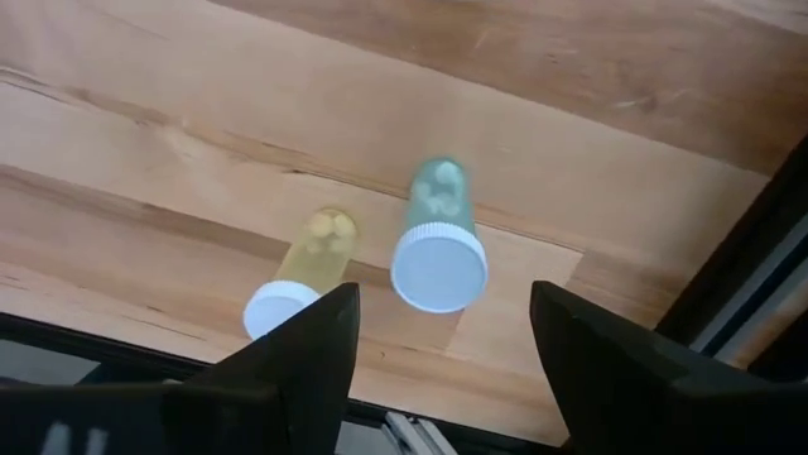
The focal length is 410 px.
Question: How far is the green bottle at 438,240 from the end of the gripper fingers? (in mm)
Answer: approx 16 mm

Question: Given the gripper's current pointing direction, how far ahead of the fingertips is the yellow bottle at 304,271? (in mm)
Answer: Close to 28 mm.

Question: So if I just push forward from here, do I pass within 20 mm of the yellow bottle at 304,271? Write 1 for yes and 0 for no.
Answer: 0

